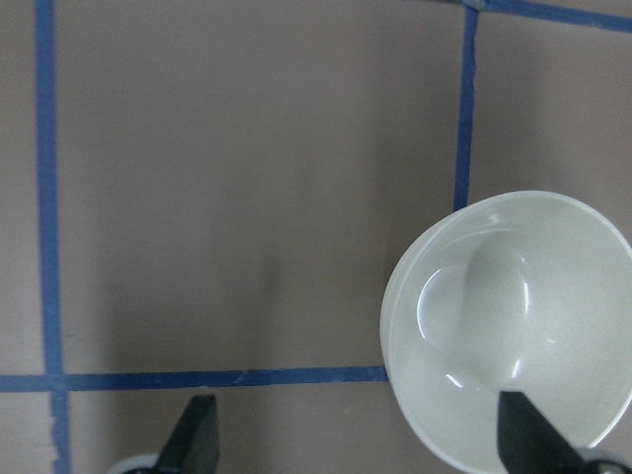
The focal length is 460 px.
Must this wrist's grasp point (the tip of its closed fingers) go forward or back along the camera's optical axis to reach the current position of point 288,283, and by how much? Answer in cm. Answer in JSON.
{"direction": "forward", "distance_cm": 11.7}

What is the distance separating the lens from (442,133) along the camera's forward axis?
0.287 metres

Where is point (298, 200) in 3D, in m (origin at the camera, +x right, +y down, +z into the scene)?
(-0.012, -0.023, 0.274)

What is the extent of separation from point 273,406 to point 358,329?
7.1 centimetres

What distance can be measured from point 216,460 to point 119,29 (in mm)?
225

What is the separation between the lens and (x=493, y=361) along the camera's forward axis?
30.0cm

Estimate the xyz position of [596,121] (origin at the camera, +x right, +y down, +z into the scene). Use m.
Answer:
(0.187, -0.079, 0.307)

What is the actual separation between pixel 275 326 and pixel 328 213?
76mm

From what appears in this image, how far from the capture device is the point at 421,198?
28.8cm

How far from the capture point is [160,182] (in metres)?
0.259

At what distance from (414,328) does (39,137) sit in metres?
0.240

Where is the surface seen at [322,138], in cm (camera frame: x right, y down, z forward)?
(0.2, -6.0, 27.4)

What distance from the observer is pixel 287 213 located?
27.4 centimetres

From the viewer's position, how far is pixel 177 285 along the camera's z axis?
10.46 inches

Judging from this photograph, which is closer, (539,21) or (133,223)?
(133,223)

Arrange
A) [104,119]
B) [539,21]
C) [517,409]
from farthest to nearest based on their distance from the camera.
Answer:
[539,21], [104,119], [517,409]

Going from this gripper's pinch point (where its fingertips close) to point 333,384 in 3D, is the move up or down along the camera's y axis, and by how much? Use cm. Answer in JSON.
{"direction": "down", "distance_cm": 3.4}

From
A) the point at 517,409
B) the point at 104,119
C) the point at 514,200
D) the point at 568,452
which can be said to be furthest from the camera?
the point at 104,119

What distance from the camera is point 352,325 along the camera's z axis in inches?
11.31

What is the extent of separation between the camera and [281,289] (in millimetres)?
277

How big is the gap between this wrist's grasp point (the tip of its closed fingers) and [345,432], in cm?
14.8

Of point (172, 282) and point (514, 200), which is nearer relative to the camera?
point (514, 200)

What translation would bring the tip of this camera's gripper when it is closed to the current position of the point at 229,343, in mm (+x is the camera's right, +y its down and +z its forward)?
(-66, 5, 114)

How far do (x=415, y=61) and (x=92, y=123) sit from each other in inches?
7.51

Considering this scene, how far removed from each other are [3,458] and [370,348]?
221mm

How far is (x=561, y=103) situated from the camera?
30.1 centimetres
